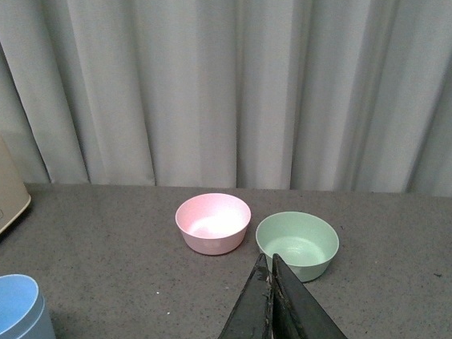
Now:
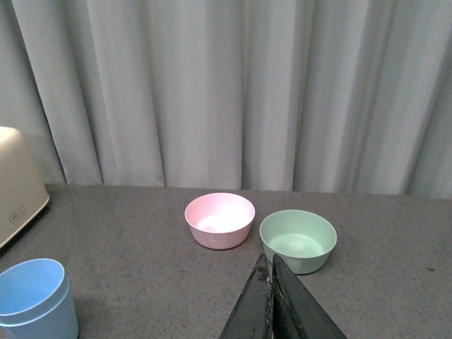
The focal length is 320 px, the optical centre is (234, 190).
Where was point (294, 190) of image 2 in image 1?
[292, 188]
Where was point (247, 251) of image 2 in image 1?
[242, 256]
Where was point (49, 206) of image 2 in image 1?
[30, 208]
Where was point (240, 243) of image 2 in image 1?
[235, 247]
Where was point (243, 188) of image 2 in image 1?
[238, 186]
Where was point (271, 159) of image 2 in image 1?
[267, 156]
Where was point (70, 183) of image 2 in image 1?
[54, 182]
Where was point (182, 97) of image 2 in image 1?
[171, 90]
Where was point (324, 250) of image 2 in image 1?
[325, 255]
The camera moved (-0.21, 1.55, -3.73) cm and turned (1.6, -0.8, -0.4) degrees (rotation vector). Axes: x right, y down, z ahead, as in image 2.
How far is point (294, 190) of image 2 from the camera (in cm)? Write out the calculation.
Same point in image 1: (292, 188)
Lens distortion: small
Without the rotation = (292, 188) rotated by (-1.6, 0.8, 0.4) degrees = (297, 197)
Disparity in y = 197 - 190 = 7 px, too small to triangulate
Depth ~ 73.6 cm
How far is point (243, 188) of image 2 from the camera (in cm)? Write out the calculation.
Same point in image 1: (238, 186)
Lens distortion: small
Without the rotation = (238, 186) rotated by (-1.6, 0.8, 0.4) degrees = (242, 195)
Disparity in y = 195 - 188 = 7 px, too small to triangulate
Depth ~ 73.2 cm
